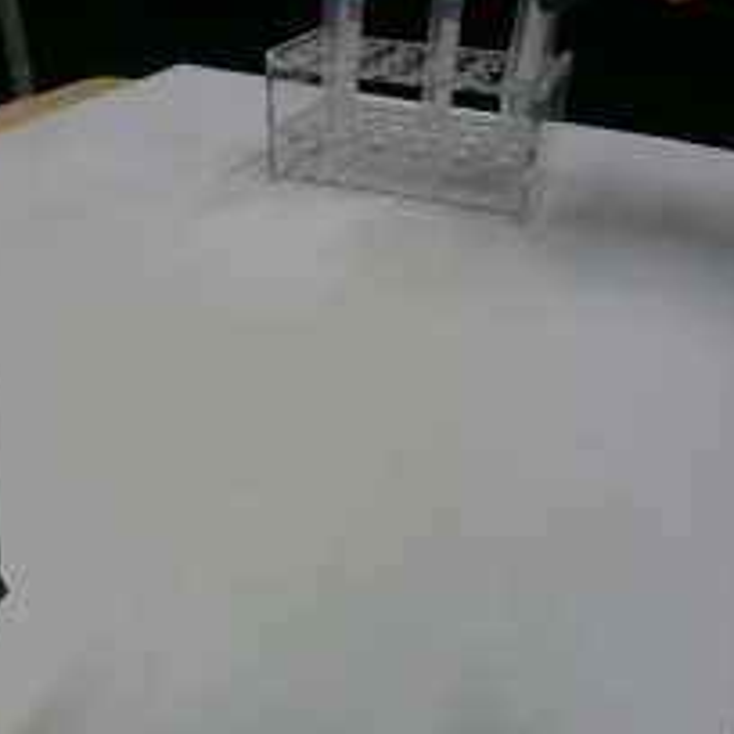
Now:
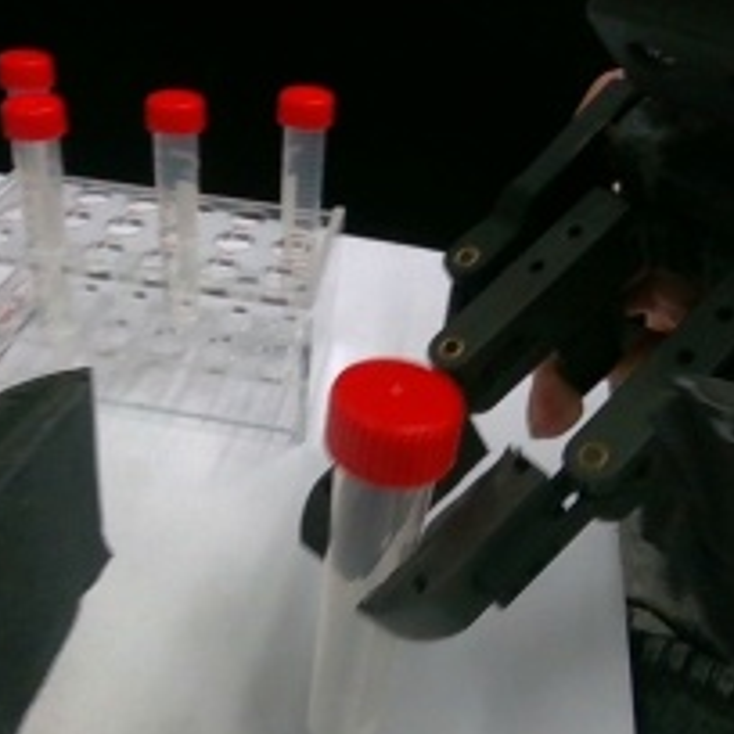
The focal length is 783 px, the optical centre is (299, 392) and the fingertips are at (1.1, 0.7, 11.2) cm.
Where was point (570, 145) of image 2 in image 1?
out of view
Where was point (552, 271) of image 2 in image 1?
out of view
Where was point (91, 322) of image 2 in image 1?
[369, 133]
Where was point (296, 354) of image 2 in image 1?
[525, 157]
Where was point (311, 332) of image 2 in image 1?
[537, 144]
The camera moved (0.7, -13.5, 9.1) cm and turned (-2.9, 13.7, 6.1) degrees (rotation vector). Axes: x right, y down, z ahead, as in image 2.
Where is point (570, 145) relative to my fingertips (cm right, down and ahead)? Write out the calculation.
Match in image 1: out of view, so can't triangulate
Depth by eye ≈ 16.7 cm
Right of the camera = (x - centre x) × depth / focal length = (570 - 299) × 16.7 / 783 = 5.8 cm
Down from the camera = (y - centre y) × depth / focal length = (145 - 392) × 16.7 / 783 = -5.3 cm
Offset = (right, down, depth) - fingertips = (5.8, -5.3, 16.7) - (1.1, 0.7, 11.2) = (4.7, -6.0, 5.5) cm
Would the fingertips close on that exact spot? no
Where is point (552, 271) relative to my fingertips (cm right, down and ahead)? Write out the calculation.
Match in image 1: out of view, so can't triangulate
Depth by eye ≈ 15.5 cm
Right of the camera = (x - centre x) × depth / focal length = (552 - 299) × 15.5 / 783 = 5.0 cm
Down from the camera = (y - centre y) × depth / focal length = (271 - 392) × 15.5 / 783 = -2.4 cm
Offset = (right, down, depth) - fingertips = (5.0, -2.4, 15.5) - (1.1, 0.7, 11.2) = (3.9, -3.1, 4.3) cm
Would the fingertips close on that exact spot? no
